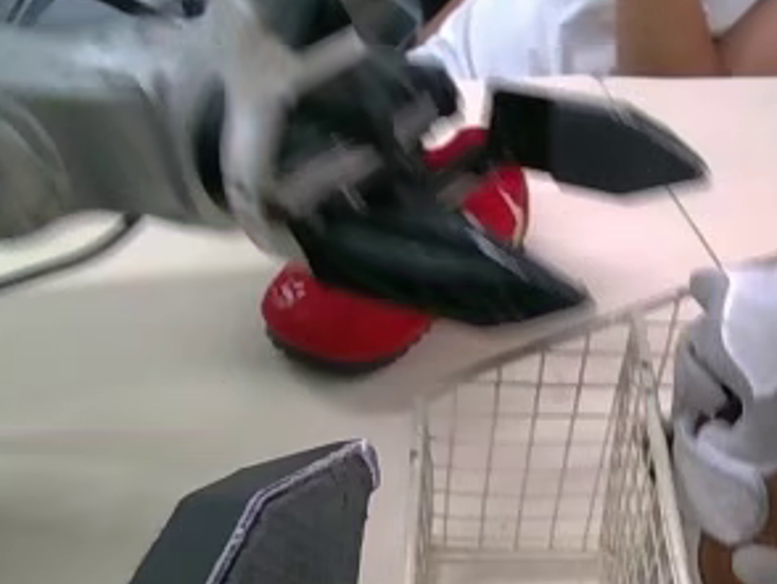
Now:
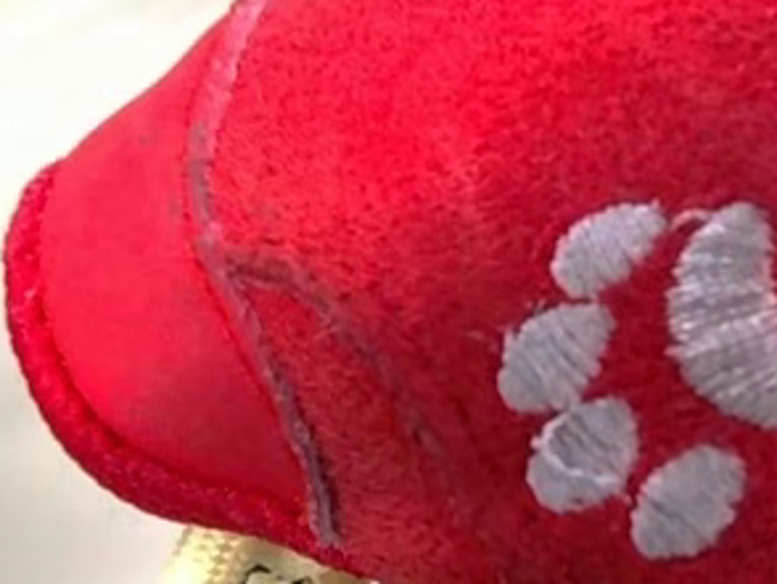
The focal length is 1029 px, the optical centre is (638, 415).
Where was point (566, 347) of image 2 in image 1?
out of view
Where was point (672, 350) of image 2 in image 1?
out of view
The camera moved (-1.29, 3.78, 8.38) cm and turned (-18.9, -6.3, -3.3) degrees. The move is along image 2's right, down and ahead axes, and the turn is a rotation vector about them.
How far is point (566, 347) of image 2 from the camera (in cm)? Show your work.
Match in image 1: out of view, so can't triangulate
Depth by eye ≈ 5.1 cm
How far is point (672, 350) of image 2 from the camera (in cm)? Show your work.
Match in image 1: out of view, so can't triangulate
Depth by eye ≈ 5.2 cm
